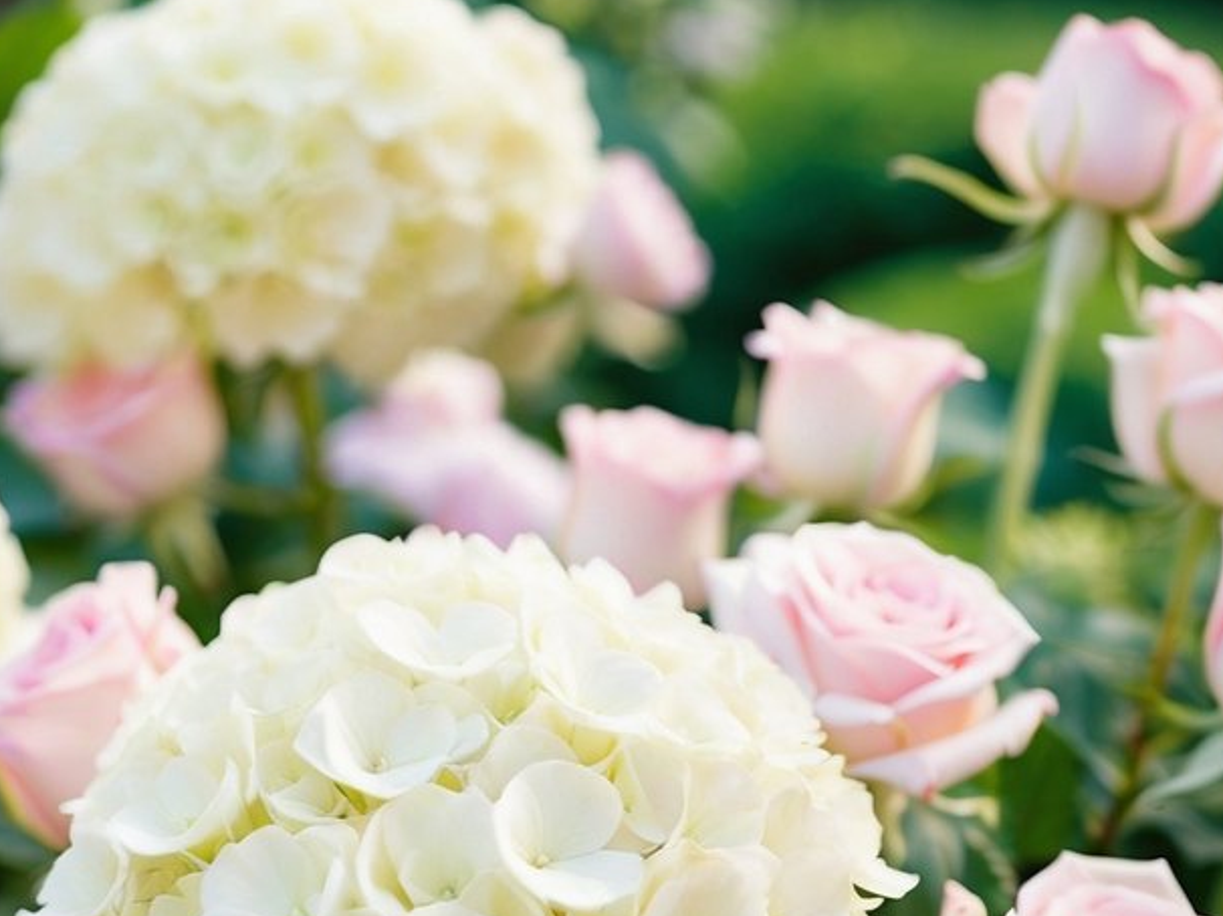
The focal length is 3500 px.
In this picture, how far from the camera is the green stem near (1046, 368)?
about 97.4 centimeters

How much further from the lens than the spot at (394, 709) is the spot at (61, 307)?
about 36.6 centimeters

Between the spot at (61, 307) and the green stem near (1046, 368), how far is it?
about 30.0 centimeters

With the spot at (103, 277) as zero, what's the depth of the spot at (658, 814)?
about -34.7 centimeters

